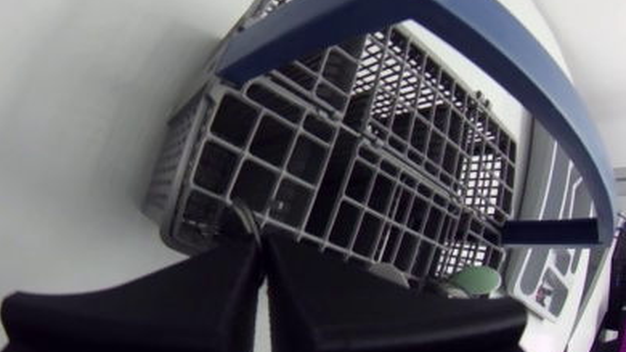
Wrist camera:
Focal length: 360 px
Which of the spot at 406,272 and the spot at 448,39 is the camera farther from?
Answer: the spot at 406,272
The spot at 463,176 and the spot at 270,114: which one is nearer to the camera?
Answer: the spot at 270,114
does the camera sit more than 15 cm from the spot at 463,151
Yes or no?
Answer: yes
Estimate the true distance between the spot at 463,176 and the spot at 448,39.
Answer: 15.3 cm
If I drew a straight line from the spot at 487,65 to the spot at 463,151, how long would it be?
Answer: 14.4 cm
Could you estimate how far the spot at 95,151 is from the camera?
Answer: 20.5 cm
